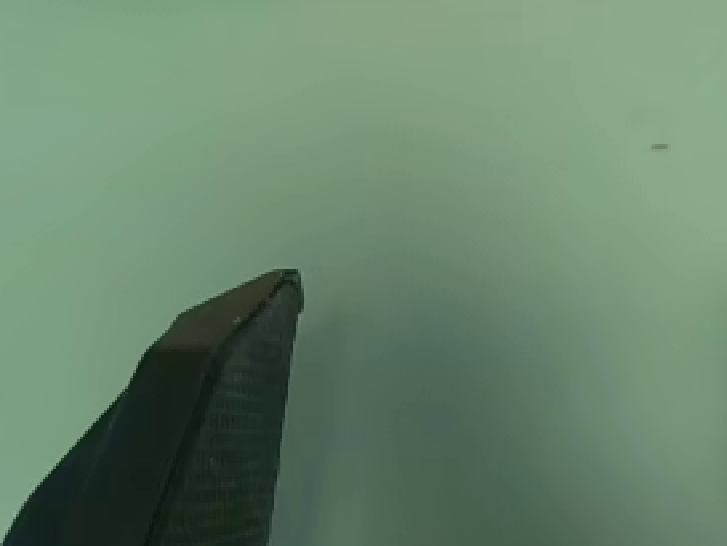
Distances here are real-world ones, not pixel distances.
**Question:** How far do you reckon the spot at pixel [14, 379] is from the spot at pixel [307, 280]?
**Answer:** 49 mm

**Question:** How far do you reckon the spot at pixel [403, 331] is from the spot at pixel [411, 531]?
**Answer:** 35 mm

**Question:** How far do you reckon the spot at pixel [715, 238] is from the spot at pixel [501, 286]?
**Answer:** 43 mm

**Question:** What's the distance to the spot at pixel [14, 379] from the camera position?
**Answer:** 178 mm

